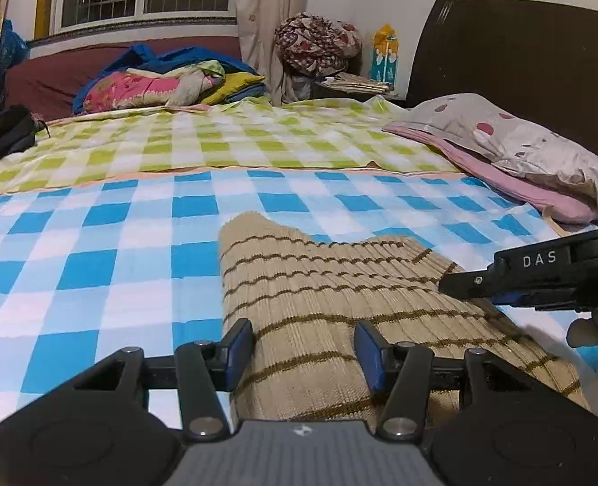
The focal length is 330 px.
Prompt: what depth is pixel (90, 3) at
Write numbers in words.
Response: one hundred forty-nine centimetres

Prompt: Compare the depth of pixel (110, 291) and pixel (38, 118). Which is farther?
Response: pixel (38, 118)

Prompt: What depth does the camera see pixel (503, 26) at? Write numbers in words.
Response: eighty-six centimetres

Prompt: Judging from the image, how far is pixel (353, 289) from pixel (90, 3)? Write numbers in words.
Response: two hundred sixty centimetres

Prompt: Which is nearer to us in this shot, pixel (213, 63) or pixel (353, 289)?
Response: pixel (353, 289)

